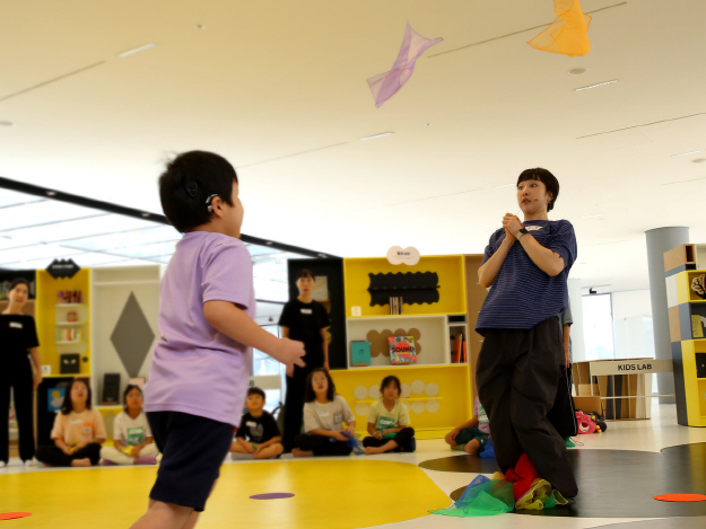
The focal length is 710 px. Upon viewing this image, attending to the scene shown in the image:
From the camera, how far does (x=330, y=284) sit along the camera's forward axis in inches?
299

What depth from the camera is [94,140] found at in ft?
24.3

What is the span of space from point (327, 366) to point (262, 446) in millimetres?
994

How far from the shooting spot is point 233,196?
5.44ft

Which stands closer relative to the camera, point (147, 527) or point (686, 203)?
point (147, 527)

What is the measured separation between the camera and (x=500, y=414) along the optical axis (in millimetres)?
2705

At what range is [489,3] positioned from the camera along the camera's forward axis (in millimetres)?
4936

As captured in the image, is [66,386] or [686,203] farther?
[686,203]

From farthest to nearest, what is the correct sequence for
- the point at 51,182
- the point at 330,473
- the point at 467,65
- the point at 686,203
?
the point at 686,203
the point at 51,182
the point at 467,65
the point at 330,473

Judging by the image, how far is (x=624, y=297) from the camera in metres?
22.2

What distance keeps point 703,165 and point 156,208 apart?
7542mm

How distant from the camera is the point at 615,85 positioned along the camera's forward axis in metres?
6.46

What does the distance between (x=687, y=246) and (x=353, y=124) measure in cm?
372

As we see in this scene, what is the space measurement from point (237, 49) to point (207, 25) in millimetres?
426

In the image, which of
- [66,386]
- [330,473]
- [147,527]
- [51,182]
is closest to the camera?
[147,527]

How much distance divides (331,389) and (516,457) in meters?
3.50

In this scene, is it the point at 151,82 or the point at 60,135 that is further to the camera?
the point at 60,135

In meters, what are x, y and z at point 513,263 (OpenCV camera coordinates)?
(0.63, 0.00, 2.78)

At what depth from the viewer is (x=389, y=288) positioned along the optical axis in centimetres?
753

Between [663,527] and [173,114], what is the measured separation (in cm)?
581

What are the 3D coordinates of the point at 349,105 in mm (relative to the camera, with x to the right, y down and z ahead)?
(-32, -1523, 6762)

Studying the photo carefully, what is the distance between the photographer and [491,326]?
107 inches

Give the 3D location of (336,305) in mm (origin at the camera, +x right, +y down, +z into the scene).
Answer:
(-181, 435, 7573)
